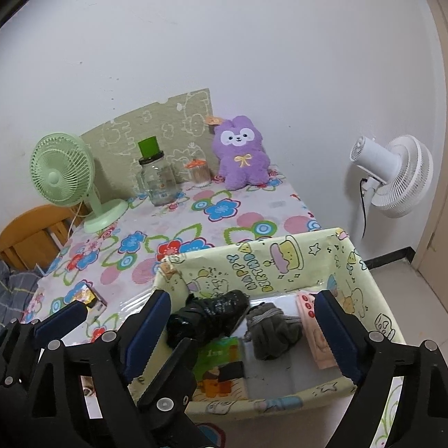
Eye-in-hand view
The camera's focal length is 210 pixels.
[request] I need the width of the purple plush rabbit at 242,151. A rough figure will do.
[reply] 13 centimeters.
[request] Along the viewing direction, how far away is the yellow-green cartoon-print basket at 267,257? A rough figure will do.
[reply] 22 centimeters.
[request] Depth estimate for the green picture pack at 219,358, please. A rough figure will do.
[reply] 18 centimeters.
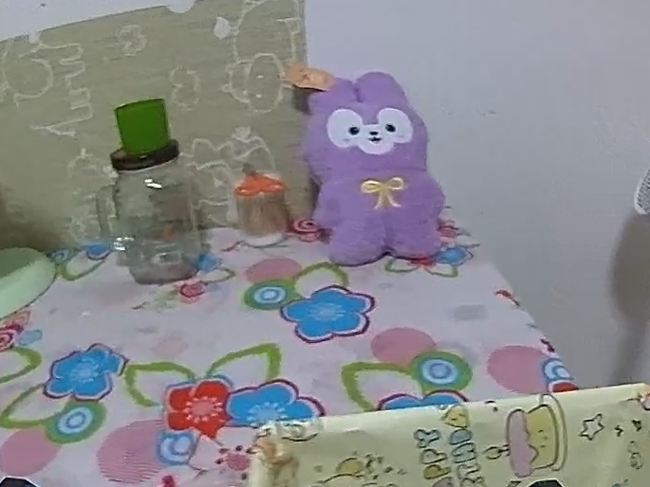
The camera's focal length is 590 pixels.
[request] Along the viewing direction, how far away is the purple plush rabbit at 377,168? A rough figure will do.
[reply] 57 centimeters.
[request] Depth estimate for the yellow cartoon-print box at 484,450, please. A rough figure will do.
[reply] 26 centimeters.
